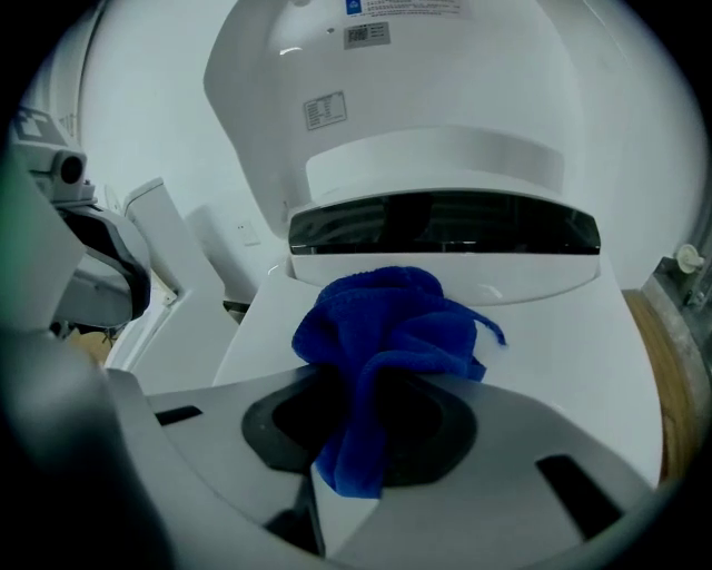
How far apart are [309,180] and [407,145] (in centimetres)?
11.9

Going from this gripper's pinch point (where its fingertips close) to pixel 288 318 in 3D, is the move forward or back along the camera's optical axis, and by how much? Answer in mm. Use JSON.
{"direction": "forward", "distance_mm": 27}

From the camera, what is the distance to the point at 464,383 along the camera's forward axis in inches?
2.37

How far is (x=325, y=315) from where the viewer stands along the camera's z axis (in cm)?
10.3

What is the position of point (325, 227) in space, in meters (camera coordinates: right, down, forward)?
(-0.029, -0.044, 0.136)

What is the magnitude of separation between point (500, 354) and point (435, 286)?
7.0 centimetres

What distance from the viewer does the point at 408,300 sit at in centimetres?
10.6

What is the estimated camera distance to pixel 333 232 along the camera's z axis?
13.2 centimetres

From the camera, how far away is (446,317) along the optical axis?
10.1 cm

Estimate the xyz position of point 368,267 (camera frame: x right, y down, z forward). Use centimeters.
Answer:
(0.7, -0.9, 12.4)

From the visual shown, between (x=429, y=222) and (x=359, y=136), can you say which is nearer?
(x=429, y=222)

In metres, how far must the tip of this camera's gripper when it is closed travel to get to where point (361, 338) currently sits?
0.023

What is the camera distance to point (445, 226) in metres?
0.105

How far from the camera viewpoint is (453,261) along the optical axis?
4.13 inches

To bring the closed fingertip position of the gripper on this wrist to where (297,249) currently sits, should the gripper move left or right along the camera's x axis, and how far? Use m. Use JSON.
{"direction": "left", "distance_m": 0.049}

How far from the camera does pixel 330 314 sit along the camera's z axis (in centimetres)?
10.2

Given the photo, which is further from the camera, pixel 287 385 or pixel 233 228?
pixel 233 228

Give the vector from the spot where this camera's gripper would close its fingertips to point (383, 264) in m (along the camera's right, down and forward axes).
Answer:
(0.024, -0.064, 0.013)

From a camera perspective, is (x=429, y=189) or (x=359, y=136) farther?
(x=359, y=136)

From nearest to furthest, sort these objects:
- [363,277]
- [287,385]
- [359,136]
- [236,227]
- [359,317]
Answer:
[287,385] → [359,317] → [363,277] → [359,136] → [236,227]

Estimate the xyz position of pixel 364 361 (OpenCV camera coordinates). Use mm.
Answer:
(3, 47, 91)

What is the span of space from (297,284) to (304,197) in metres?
0.116

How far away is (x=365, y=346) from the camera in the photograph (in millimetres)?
94

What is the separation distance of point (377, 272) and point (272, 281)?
10.9 centimetres

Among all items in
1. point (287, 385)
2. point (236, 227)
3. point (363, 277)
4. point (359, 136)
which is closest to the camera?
point (287, 385)

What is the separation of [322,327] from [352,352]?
0.025 m

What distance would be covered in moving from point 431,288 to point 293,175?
0.200 m
